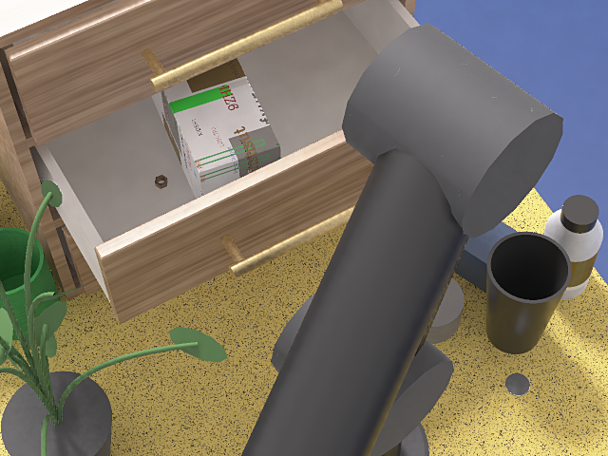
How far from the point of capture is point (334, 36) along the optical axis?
1.11 meters

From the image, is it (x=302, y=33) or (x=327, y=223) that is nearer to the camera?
(x=327, y=223)

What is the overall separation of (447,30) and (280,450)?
1768 millimetres

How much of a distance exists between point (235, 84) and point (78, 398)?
27.6 cm

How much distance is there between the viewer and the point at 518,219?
3.758 feet

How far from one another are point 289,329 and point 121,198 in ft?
0.79

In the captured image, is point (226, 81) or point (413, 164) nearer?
point (413, 164)

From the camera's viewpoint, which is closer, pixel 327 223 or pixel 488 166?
pixel 488 166

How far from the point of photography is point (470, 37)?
233.3 centimetres

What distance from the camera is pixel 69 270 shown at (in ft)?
3.65

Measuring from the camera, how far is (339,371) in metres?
0.67

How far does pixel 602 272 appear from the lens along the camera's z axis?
2.04 meters

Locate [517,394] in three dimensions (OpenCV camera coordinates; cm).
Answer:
(17.9, 14.0, 104.6)

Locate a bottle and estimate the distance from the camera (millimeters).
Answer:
(577, 238), 1030 millimeters

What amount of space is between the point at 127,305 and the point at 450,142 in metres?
0.36

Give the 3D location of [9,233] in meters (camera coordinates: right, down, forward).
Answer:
(-0.252, 0.004, 1.060)

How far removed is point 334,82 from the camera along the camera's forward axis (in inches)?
42.58

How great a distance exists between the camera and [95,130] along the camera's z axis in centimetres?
105.7
